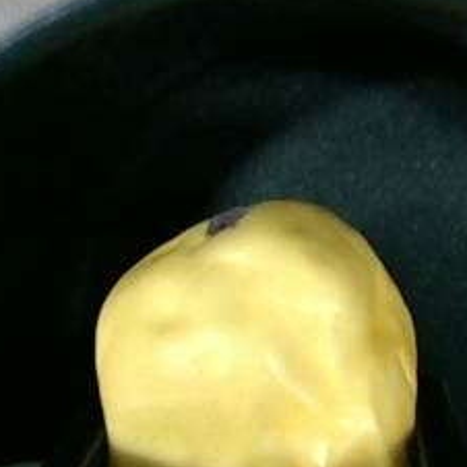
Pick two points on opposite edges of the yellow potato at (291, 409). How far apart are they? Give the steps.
True span ≈ 5.2 cm
Edge pixels: (102, 409), (416, 409)
Span in the image = 416 − 102 = 314 px
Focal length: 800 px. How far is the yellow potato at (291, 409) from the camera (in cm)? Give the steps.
Depth = focal length × true span / span in the image = 800 × 5.2 / 314 = 13.2 cm
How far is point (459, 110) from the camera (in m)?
0.189
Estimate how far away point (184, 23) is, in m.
0.144
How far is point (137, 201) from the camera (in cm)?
20.6
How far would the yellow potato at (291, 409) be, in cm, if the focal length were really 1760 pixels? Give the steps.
Depth = focal length × true span / span in the image = 1760 × 5.2 / 314 = 29.1 cm
